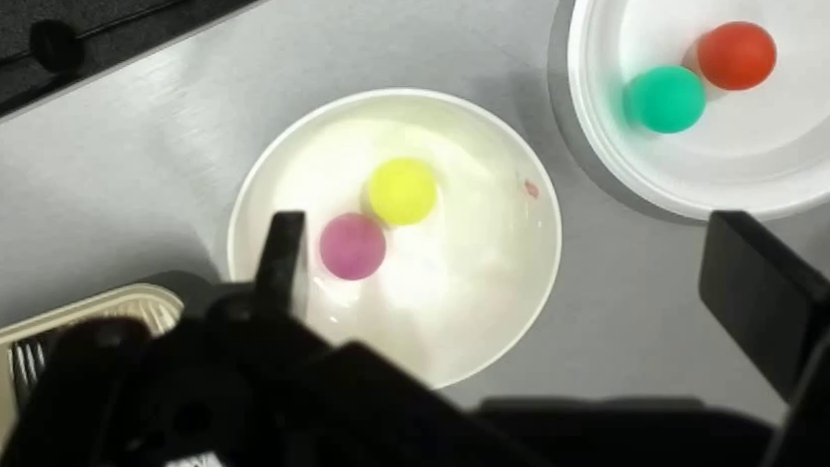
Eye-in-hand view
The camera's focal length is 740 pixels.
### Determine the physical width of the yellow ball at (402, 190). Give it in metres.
0.040 metres

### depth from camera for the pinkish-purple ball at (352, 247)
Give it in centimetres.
42.9 centimetres

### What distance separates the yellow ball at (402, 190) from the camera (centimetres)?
41.2 centimetres

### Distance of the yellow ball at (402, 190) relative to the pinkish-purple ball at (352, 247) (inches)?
1.9 inches

